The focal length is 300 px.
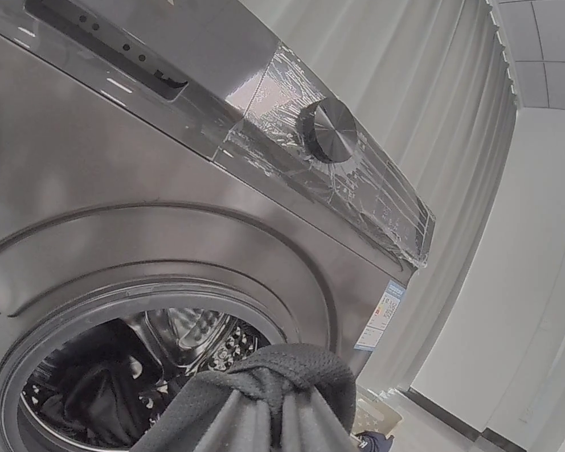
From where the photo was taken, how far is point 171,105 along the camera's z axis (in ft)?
0.592

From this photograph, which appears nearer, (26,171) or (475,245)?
(26,171)

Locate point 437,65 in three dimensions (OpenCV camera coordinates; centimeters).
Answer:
(77.3, -78.1, 124.6)

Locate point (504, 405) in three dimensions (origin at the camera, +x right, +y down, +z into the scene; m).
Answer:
(1.627, 1.315, 1.662)

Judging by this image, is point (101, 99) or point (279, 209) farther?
point (279, 209)

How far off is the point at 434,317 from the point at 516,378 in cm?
79.2

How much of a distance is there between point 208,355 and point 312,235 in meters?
0.476

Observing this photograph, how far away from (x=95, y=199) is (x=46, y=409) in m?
0.438

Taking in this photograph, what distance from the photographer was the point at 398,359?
6.170ft

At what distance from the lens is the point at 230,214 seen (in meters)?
0.235

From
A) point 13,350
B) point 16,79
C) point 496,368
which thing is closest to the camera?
point 16,79

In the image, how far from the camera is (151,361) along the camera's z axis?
0.538 metres

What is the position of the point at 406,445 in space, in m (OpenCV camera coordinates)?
(0.692, 1.216, 1.351)

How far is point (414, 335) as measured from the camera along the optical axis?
1.916 m

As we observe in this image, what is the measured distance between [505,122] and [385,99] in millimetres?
1880

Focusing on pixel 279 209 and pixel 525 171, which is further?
pixel 525 171

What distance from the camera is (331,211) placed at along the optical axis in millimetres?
289

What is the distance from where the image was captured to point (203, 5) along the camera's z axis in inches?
6.76

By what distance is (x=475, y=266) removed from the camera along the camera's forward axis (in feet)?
7.157

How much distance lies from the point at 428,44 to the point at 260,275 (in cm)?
144.0

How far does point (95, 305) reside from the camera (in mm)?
191

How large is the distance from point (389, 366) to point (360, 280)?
182.8cm

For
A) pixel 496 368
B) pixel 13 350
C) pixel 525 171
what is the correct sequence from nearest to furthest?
1. pixel 13 350
2. pixel 496 368
3. pixel 525 171
